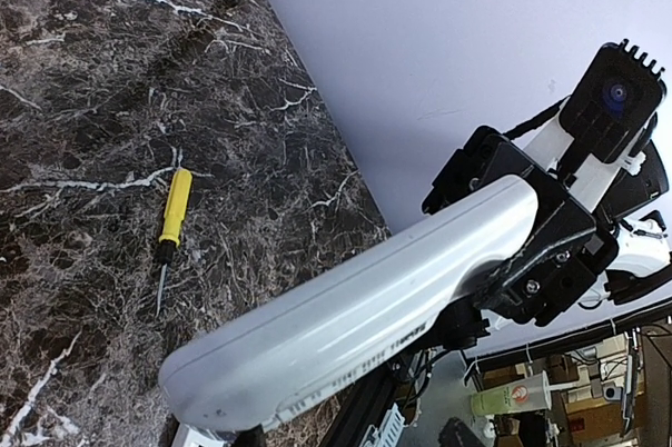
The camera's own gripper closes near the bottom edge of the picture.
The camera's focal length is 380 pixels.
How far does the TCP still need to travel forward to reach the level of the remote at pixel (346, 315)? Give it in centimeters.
About 1.2 centimeters.

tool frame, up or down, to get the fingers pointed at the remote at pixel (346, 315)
Up.

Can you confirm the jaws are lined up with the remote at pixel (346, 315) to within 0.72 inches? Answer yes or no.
No.

